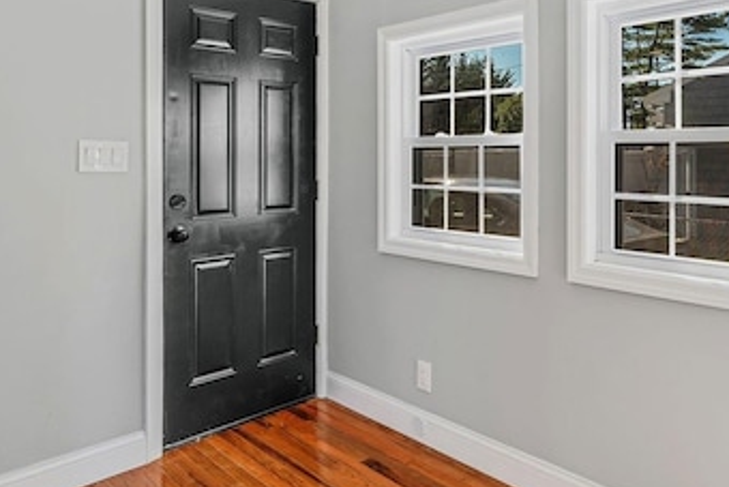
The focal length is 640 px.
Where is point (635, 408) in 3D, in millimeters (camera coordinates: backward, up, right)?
(-2151, -566, 939)

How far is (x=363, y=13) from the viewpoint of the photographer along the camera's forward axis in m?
3.14

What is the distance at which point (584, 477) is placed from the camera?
235cm

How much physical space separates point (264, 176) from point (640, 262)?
1870mm

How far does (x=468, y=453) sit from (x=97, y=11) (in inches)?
94.3

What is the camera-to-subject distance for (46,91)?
2665 mm

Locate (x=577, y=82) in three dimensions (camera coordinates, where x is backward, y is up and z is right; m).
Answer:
(-2.18, 0.59, 0.78)

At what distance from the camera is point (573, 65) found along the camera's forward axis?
7.16ft

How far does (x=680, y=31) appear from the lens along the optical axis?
1.99 meters

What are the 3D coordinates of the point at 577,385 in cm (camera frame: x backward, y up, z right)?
(-234, -52, 80)

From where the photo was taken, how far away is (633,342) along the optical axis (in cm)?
214

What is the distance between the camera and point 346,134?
11.0ft

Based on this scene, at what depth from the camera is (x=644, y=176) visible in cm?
216

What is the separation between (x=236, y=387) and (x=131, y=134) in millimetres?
1285

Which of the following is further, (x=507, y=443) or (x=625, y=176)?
(x=507, y=443)

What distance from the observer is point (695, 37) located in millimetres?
1948

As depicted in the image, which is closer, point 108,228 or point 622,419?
point 622,419

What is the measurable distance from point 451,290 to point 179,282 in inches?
48.1

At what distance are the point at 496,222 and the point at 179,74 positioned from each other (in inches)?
61.4

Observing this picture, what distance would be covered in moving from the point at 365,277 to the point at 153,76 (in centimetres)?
136

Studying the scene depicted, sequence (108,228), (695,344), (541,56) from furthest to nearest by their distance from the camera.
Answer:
(108,228) > (541,56) > (695,344)

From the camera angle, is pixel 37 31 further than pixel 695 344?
Yes

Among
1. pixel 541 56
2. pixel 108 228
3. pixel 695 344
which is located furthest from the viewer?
pixel 108 228
